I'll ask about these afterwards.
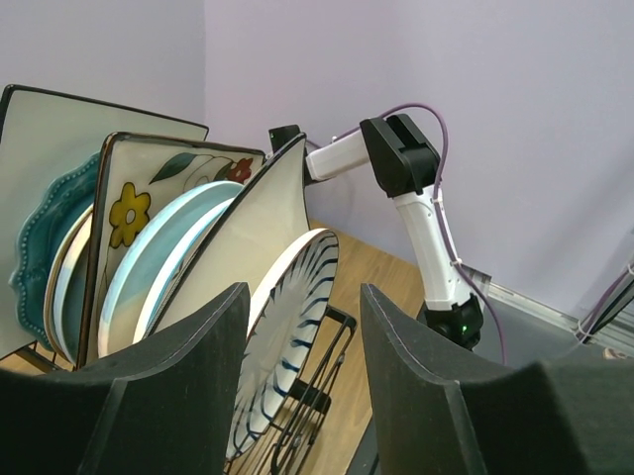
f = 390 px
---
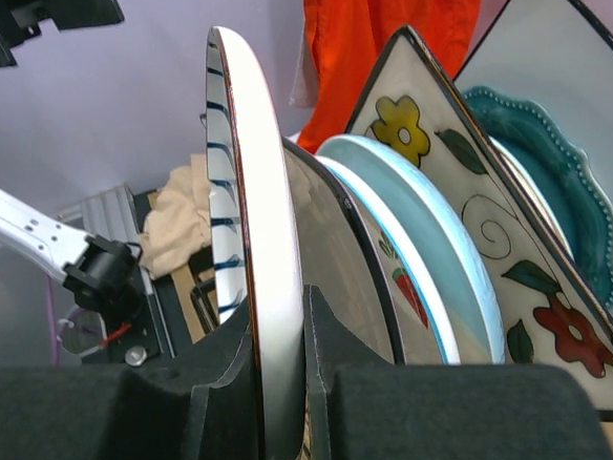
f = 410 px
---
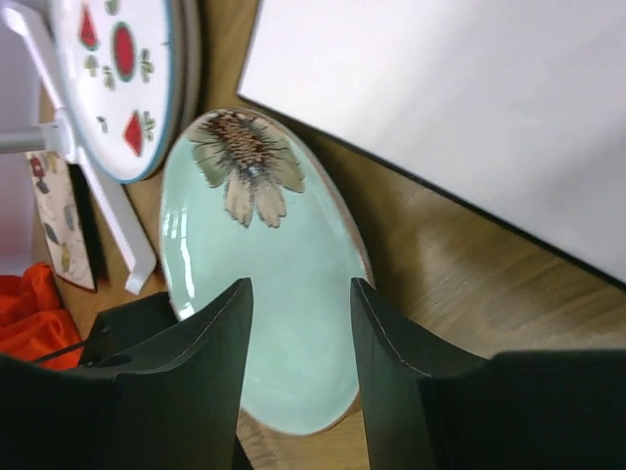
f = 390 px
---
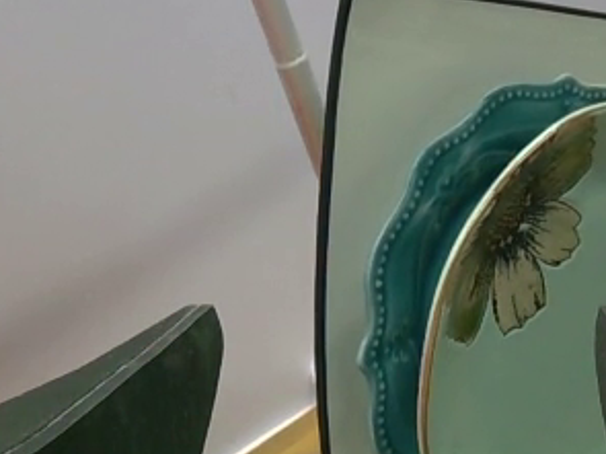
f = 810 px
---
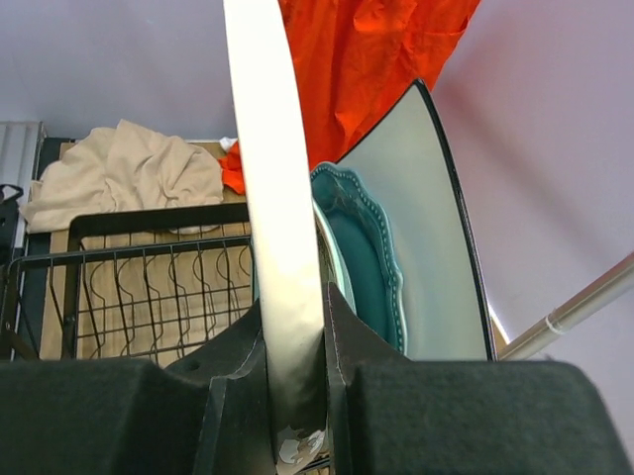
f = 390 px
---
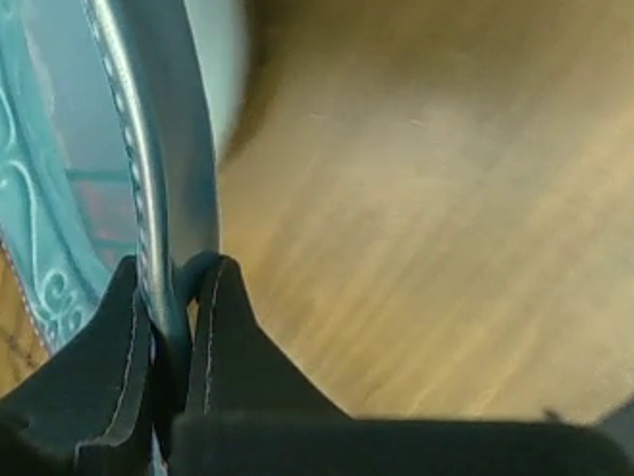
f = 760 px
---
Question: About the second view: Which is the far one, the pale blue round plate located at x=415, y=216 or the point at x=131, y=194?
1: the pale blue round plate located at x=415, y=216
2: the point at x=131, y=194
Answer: 2: the point at x=131, y=194

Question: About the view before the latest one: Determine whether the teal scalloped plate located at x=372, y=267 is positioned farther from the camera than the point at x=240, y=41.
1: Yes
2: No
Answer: 1: Yes

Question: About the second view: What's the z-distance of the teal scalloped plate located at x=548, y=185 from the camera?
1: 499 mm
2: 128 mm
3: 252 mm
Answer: 3: 252 mm

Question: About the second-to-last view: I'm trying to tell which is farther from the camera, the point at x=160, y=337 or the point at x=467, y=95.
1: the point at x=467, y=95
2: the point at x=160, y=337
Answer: 1: the point at x=467, y=95

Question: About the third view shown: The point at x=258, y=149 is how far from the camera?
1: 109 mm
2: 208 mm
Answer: 2: 208 mm

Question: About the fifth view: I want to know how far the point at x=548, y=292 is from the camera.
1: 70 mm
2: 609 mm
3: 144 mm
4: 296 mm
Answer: 2: 609 mm

